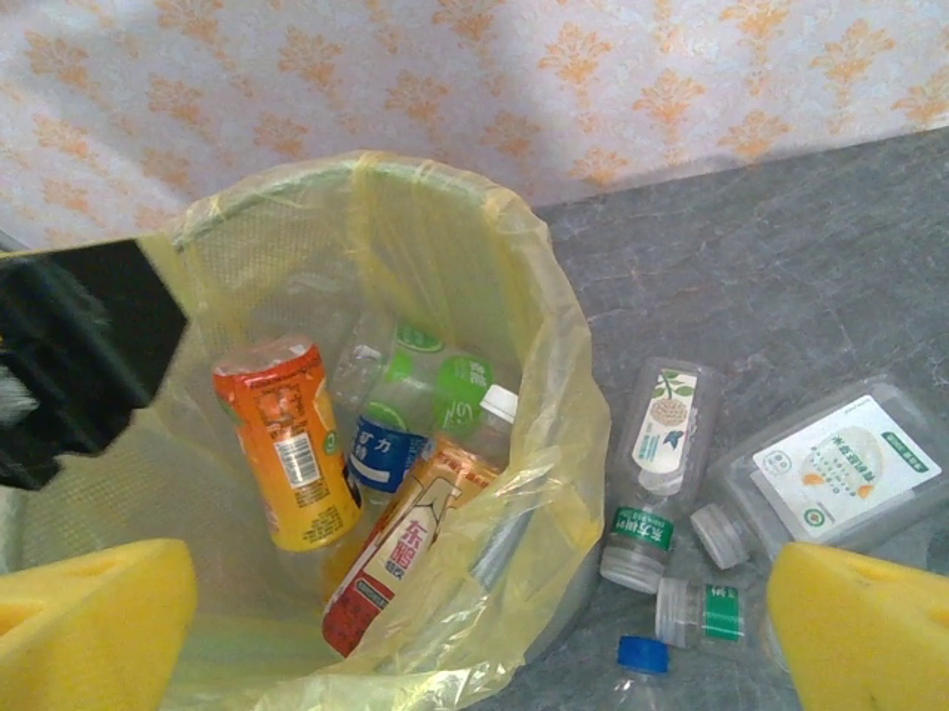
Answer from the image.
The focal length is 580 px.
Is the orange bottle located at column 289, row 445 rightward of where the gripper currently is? no
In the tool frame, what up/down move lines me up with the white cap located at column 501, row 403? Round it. down by 11 centimeters
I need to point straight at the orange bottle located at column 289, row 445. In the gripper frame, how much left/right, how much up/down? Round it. left by 11 centimeters and down by 13 centimeters
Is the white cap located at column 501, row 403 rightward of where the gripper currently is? yes
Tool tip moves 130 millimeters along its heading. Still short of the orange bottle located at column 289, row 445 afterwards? yes
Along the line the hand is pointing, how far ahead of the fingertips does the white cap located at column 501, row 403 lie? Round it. roughly 23 centimeters
